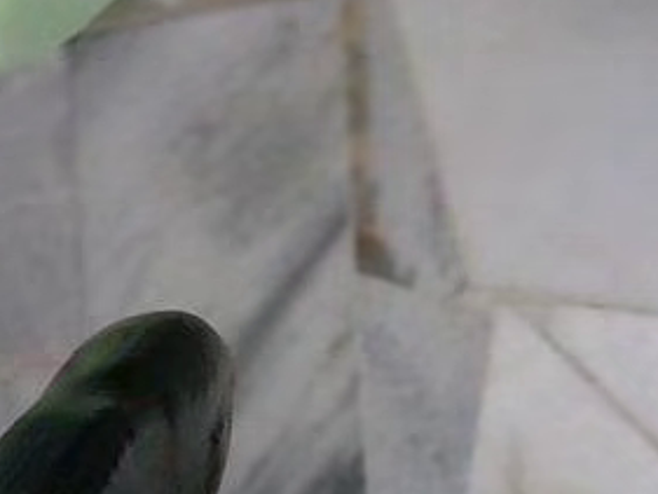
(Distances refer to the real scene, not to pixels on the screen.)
<question>I'm wondering how far pixel x=15, y=307 is from pixel x=560, y=179.</question>
<answer>53.3cm</answer>
<question>Distance, pixel x=57, y=193 to pixel x=399, y=176?</question>
<answer>33.7cm</answer>
<question>Tell me the distance between the camera and pixel x=483, y=153.</question>
<answer>68.9cm</answer>
<question>Tell me the distance between pixel x=59, y=225 and pixel x=483, y=153.</question>
<answer>40.9cm</answer>
<question>Give the depth of pixel x=15, y=307 relative to the camera.</question>
<answer>93.1cm</answer>
<question>State how much farther from the camera pixel x=59, y=225 is than pixel x=399, y=176.</question>
<answer>17.4cm</answer>
<question>Taking 90cm as the threshold, is pixel x=560, y=179 beyond it from the camera? True or false?</question>
<answer>False</answer>
<question>Work out how far pixel x=530, y=457 is from the camera's viewpoint.</question>
<answer>69.4cm</answer>
